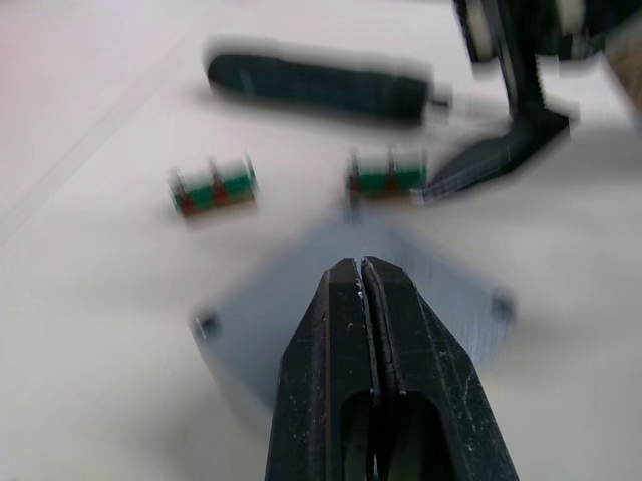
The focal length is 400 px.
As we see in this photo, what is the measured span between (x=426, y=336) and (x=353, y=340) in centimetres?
1.2

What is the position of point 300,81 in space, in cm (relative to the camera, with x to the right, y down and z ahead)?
(-1.4, -10.9, 27.3)

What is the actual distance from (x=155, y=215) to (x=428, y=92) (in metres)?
0.192

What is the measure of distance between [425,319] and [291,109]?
9.56 inches

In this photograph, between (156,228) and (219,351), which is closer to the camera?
(219,351)

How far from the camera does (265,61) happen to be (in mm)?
284

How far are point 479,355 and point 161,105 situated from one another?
305 mm

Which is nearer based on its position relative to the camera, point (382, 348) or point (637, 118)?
point (382, 348)

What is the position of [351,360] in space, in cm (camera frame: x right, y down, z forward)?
(0.5, 1.9, 6.0)

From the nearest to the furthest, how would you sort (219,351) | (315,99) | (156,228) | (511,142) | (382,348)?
(382,348) < (219,351) < (511,142) < (156,228) < (315,99)

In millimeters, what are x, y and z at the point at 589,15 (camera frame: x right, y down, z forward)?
(102, -85, 147)

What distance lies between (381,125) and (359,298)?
0.767 feet

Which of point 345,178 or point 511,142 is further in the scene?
point 345,178

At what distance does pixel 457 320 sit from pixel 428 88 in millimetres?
187

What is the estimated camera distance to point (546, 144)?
16.5 centimetres

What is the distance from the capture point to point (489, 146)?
0.571ft

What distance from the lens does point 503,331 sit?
129 mm

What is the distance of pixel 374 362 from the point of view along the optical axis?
62mm

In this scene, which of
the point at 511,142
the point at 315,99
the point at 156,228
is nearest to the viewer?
the point at 511,142

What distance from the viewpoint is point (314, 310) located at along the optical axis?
0.248ft

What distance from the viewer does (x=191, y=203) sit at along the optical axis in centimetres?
22.5

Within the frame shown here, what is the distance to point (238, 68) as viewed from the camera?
28.7 cm

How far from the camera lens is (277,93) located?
0.915ft
